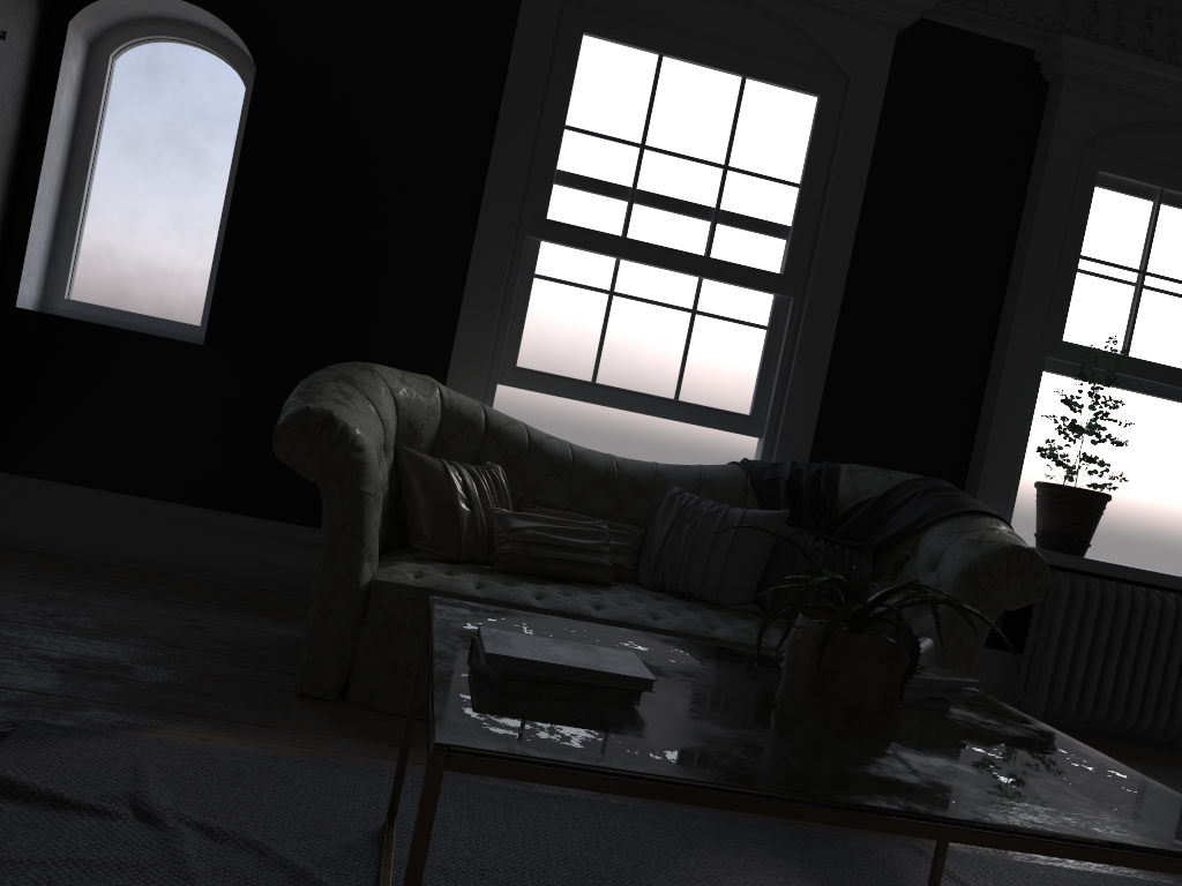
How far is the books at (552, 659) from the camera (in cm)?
186.9
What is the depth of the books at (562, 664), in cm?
193.5
